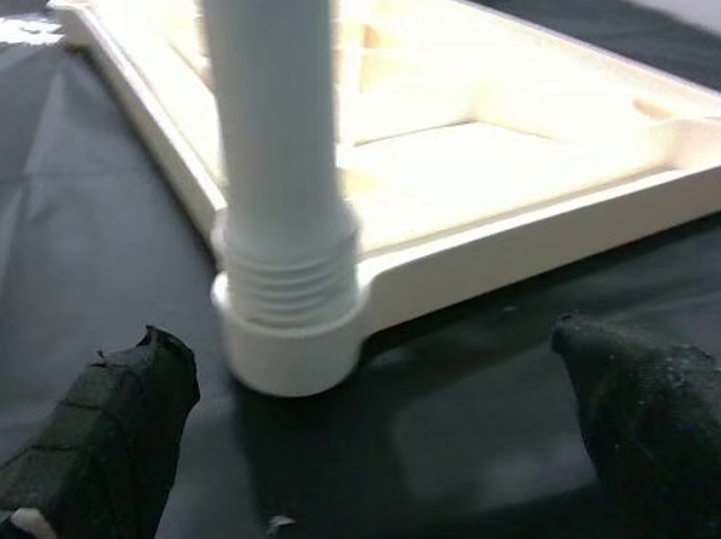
Next: depth of the spot at <62, 117> minus depth of the spot at <299, 90>. [meters] A rough figure will do. Approx. 0.24m
Next: depth of the spot at <344, 265> minus depth of the spot at <297, 116>. [meters] A rough figure will do. Approx. 0.04m
Next: depth of the spot at <12, 37> minus depth of the spot at <99, 408>. [meters] A rough figure will do. Approx. 0.42m
What's the camera depth reading for the spot at <476, 103>, in meters? A rough figure will do. Approx. 0.38m
distance from the spot at <99, 408> to the spot at <12, 37>, in meters? A rough figure will do. Approx. 0.55m
The spot at <62, 117> to the spot at <297, 116>, how far, in meters? A rough figure will do. Approx. 0.30m
Q: distance between the spot at <344, 265> and the spot at <299, 90>, in meters? A rough figure will do. Approx. 0.06m
